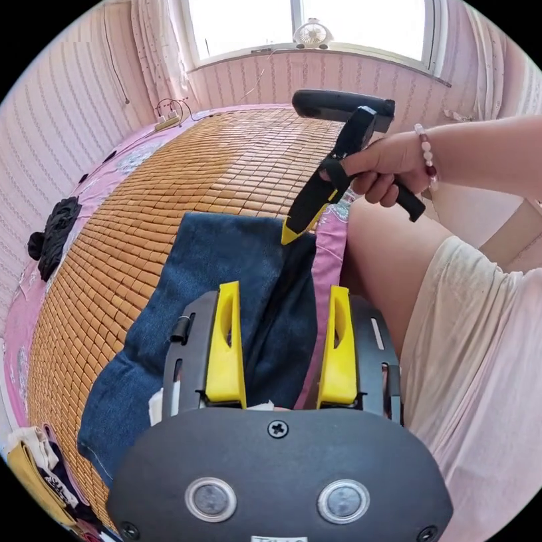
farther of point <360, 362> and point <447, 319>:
Point <447, 319>
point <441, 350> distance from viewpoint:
0.13 m
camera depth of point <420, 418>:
0.11 m
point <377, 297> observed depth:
0.26 m
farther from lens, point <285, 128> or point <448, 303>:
Point <285, 128>
